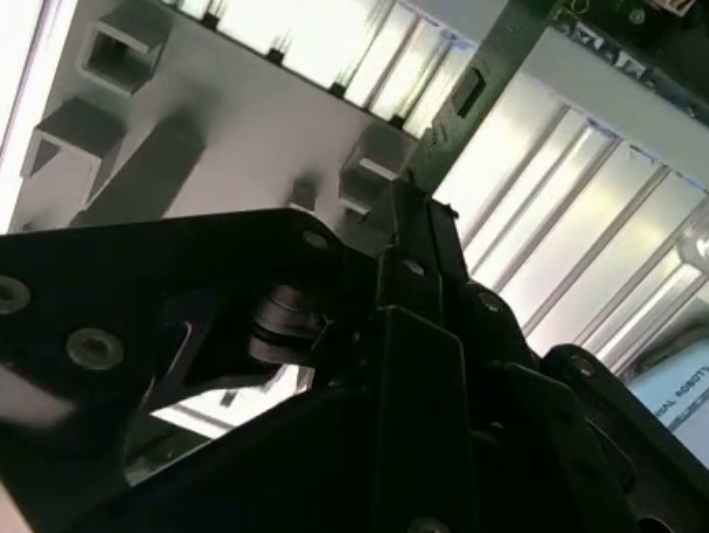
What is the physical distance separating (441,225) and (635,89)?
9.4 centimetres

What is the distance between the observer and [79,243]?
0.089 meters

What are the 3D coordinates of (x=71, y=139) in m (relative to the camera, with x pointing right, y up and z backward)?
(-0.151, 0.068, -0.350)

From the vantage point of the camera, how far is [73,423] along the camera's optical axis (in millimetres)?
70

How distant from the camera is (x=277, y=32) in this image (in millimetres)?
359

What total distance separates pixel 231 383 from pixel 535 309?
0.374 meters

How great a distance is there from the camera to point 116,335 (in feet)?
0.256

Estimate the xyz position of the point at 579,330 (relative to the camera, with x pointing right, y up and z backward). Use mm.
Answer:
(161, -46, -464)

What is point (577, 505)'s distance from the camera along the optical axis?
7.7cm

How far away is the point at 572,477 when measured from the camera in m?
0.082

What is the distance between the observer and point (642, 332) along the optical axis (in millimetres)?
463

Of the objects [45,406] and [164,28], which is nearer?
[45,406]

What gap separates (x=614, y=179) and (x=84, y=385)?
0.387 metres

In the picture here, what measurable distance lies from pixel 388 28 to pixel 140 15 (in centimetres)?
13.2

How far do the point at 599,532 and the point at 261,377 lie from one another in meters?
0.060

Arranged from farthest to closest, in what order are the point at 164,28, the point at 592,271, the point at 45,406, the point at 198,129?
1. the point at 592,271
2. the point at 198,129
3. the point at 164,28
4. the point at 45,406

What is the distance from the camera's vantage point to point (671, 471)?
0.337ft

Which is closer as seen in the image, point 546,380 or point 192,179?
point 546,380

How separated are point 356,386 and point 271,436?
1.8 cm

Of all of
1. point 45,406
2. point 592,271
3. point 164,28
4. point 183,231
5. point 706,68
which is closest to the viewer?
point 45,406

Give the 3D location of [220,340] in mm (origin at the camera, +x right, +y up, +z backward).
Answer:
(-22, -12, -110)

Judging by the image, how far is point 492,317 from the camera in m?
0.126

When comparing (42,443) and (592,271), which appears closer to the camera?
(42,443)
